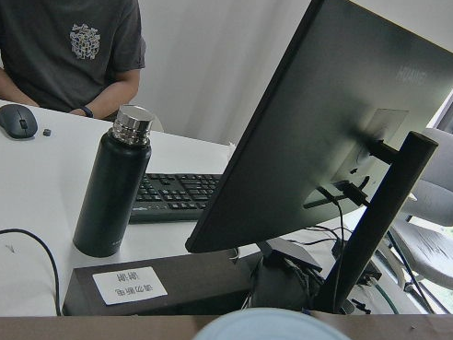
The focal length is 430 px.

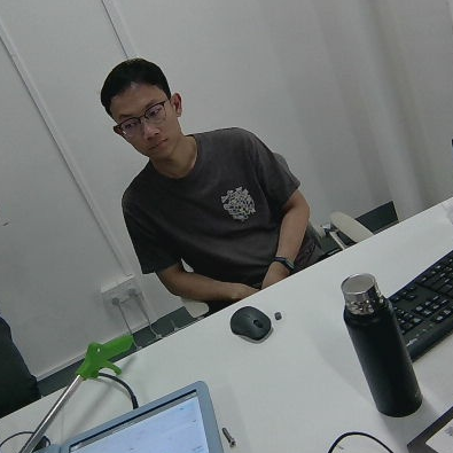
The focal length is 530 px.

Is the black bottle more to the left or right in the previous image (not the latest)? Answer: left
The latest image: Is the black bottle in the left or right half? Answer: right
